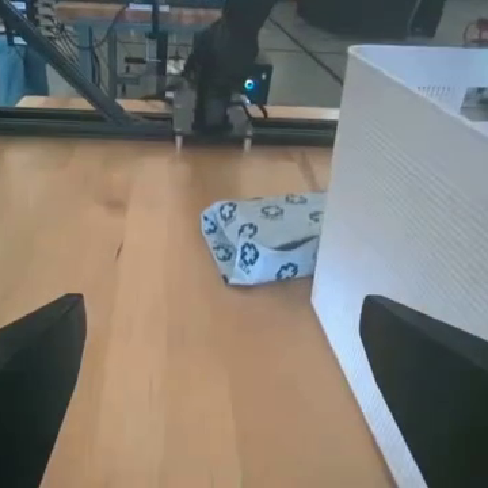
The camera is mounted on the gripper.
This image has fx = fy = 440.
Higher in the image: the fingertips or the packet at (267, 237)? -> The packet at (267, 237)
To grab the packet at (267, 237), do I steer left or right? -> Right
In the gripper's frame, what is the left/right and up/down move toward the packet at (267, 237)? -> Right: 6.4 centimetres and down: 8.4 centimetres
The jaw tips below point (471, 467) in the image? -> No
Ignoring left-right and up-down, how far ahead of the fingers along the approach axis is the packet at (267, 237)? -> 28.5 centimetres
